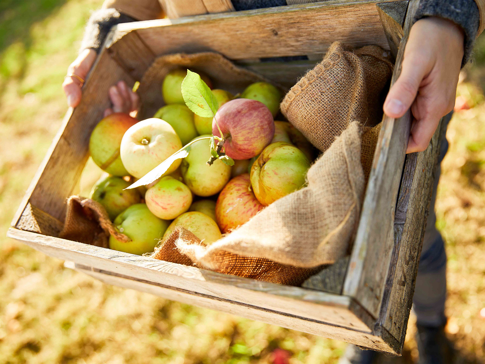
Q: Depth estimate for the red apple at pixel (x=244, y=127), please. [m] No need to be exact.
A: 0.55 m
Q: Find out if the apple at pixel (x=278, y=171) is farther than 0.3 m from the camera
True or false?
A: true
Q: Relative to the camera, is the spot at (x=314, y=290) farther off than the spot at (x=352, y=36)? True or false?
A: false
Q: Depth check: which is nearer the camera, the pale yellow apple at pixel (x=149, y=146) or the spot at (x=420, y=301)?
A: the pale yellow apple at pixel (x=149, y=146)
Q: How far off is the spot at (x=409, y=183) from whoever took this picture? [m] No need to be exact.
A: 0.47 m
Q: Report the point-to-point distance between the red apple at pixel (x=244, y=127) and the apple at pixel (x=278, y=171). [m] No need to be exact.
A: 0.07 m
